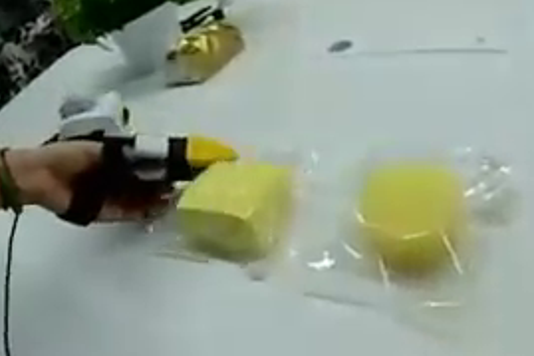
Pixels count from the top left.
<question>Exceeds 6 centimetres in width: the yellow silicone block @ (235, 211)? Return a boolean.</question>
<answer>true</answer>
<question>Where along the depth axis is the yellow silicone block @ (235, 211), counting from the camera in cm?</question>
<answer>34.5 centimetres</answer>
